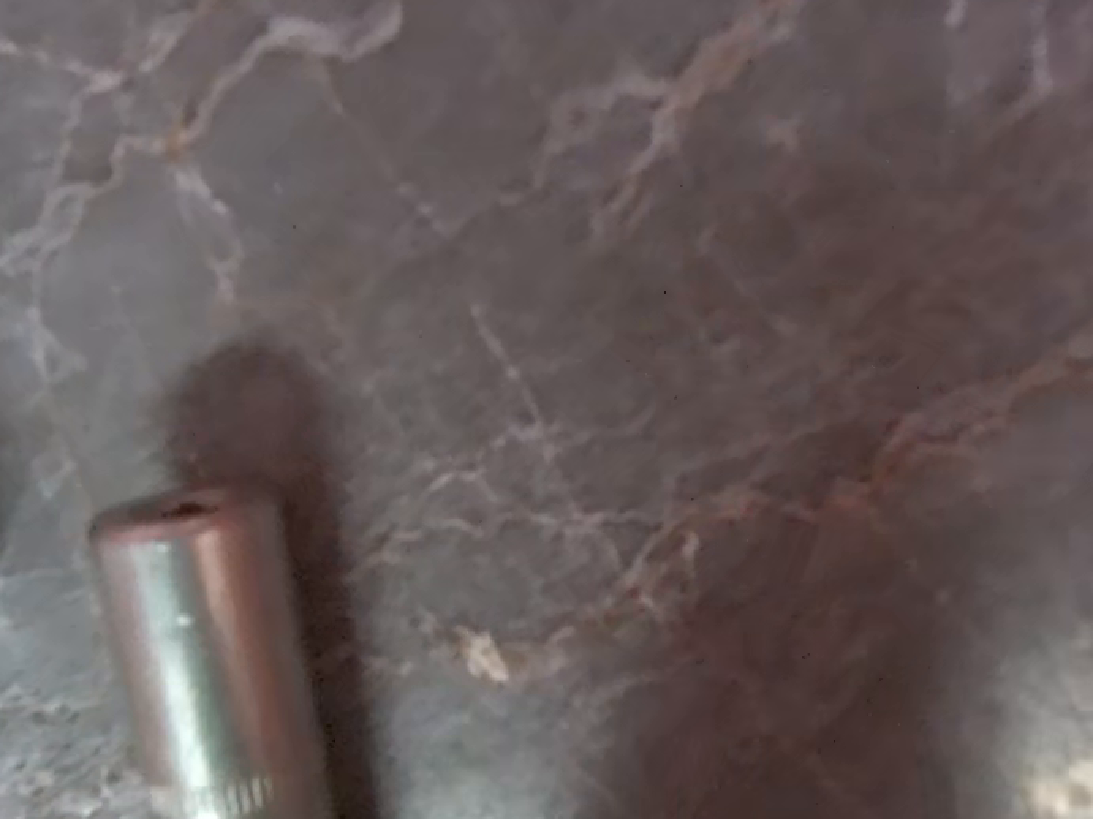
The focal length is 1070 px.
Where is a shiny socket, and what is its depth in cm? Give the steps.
Position in the image: (196, 593)
Endpoints: (147, 782), (319, 747)
Size in the image = √((319 - 147)² + (782 - 747)²) = 176 px
Real size ≈ 1.5 cm
Depth = focal length × real size / size in the image = 1070 × 1.5 / 176 = 9.1 cm
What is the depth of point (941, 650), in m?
0.099
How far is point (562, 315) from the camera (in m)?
0.096
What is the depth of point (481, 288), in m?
0.097
